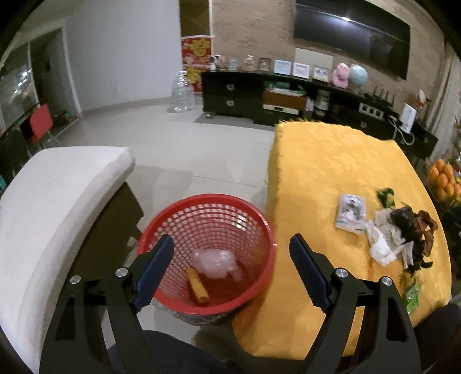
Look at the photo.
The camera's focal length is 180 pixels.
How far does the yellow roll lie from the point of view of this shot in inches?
12.6 inches
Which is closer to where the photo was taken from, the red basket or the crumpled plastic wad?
the red basket
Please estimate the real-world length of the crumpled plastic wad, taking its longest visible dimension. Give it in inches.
4.0 inches
